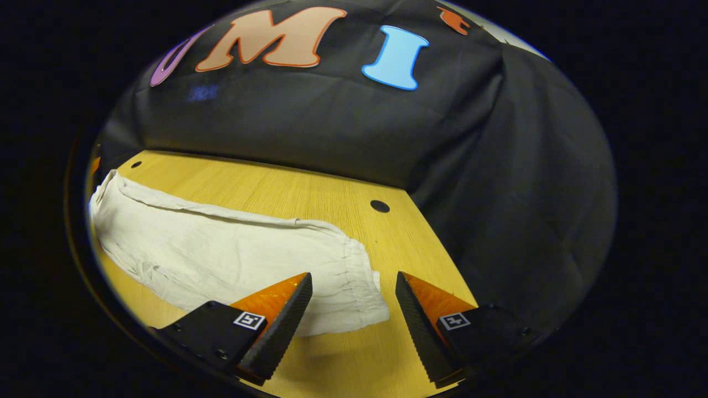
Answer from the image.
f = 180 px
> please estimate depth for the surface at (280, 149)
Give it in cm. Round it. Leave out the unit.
45
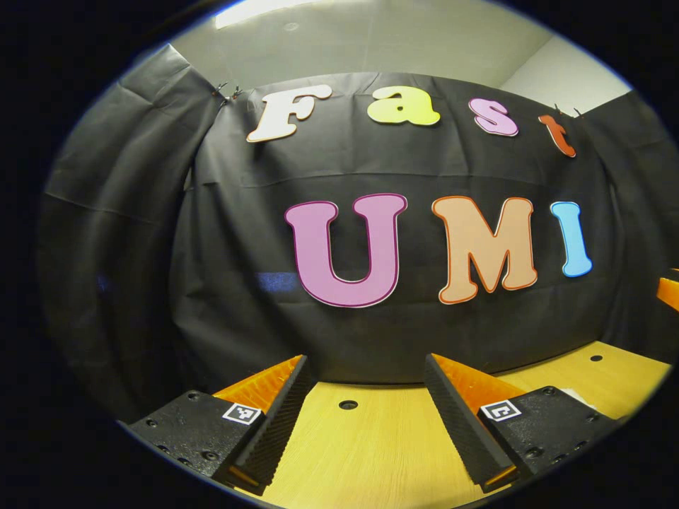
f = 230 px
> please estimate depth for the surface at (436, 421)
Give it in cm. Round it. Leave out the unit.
35
